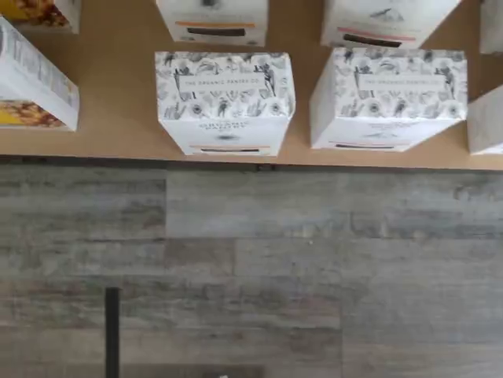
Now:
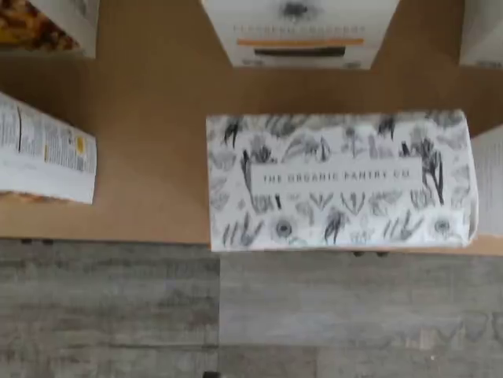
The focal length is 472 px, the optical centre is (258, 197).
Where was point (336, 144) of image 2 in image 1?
[223, 65]
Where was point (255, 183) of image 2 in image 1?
[181, 85]
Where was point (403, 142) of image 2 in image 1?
[255, 65]
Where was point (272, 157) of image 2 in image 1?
[190, 72]
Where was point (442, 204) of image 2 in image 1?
[274, 96]
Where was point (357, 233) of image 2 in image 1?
[235, 111]
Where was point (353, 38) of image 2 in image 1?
[247, 23]
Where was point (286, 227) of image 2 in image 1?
[198, 108]
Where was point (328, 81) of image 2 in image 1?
hidden
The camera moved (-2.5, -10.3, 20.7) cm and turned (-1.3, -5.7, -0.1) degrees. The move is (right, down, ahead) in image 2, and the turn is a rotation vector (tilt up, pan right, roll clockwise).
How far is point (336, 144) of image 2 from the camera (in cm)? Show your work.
Same point in image 1: (223, 65)
Lens distortion: small
With the camera's turn undone = (223, 65) rotated by (1.3, 5.7, 0.1) degrees = (270, 54)
Disparity in y = 54 - 144 = -90 px
Pixels from centre = 54 - 197 = -143 px
Depth = (focal length * move down - pixels from centre * move ahead) / disparity = (472 * (-10.3) - (-143) * 20.7) / (-90) = (-4861.6 - (-2960.1)) / (-90) = -1901.5 / (-90) = 21.1 cm
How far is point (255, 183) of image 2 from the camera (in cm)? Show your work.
Same point in image 1: (181, 85)
Lens distortion: small
With the camera's turn undone = (181, 85) rotated by (1.3, 5.7, 0.1) degrees = (228, 75)
Disparity in y = 75 - 183 = -108 px
Pixels from centre = 75 - 197 = -122 px
Depth = (focal length * move down - pixels from centre * move ahead) / disparity = (472 * (-10.3) - (-122) * 20.7) / (-108) = (-4861.6 - (-2525.4)) / (-108) = -2336.2 / (-108) = 21.6 cm
